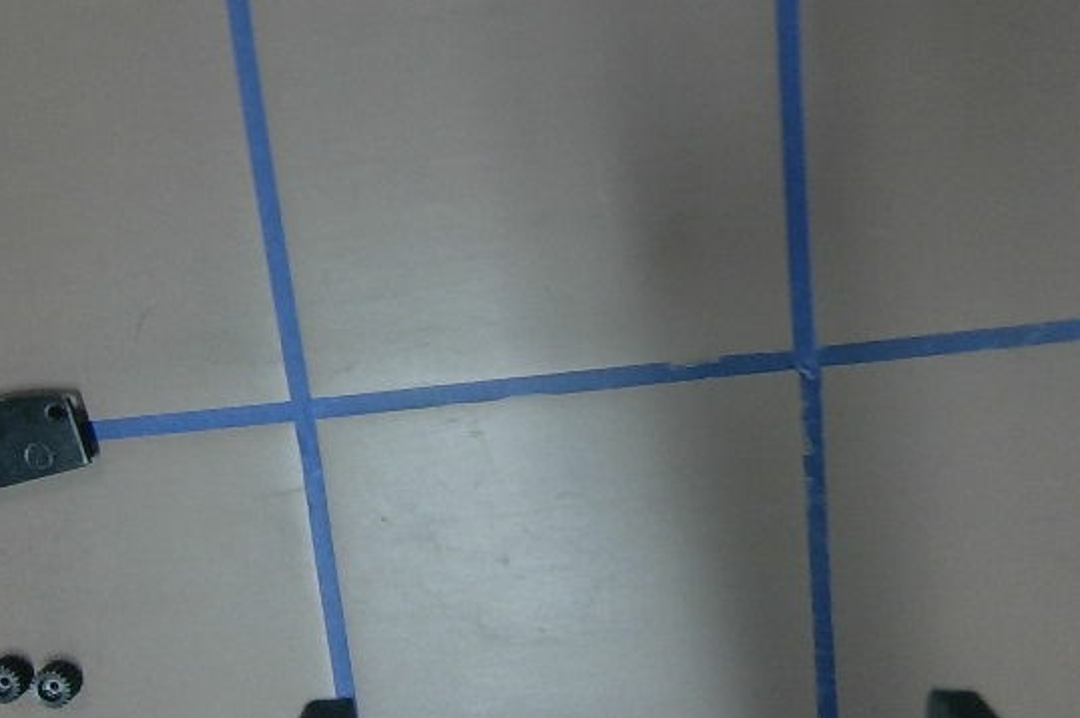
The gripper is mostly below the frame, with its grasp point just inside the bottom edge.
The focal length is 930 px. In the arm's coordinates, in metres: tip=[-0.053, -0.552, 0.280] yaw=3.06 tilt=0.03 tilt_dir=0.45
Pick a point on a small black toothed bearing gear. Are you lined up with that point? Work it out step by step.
Small black toothed bearing gear: at (7, 678)
Going straight down, the gripper lands at: (611, 422)
Error right in the picture ≈ -0.311 m
Error up in the picture ≈ -0.129 m
Picture right, in the arm's axes = (cos(yaw), sin(yaw)) = (cos(3.06), sin(3.06)) = (-0.997, 0.082)
Picture up, in the arm's axes = (-sin(yaw), cos(yaw)) = (-0.082, -0.997)
Move = error right × picture right + error up × picture up = -0.311 × (-0.997, 0.082) + (-0.129) × (-0.082, -0.997) = (0.321, 0.103) m
New position = tip + move = (-0.053, -0.552) + (0.321, 0.103) = (0.268, -0.449) m
Length of the move = √(0.321² + 0.103²) = 0.337 m
Lined up (within 0.02 m)? 0.337 ≥ 0.02, so no
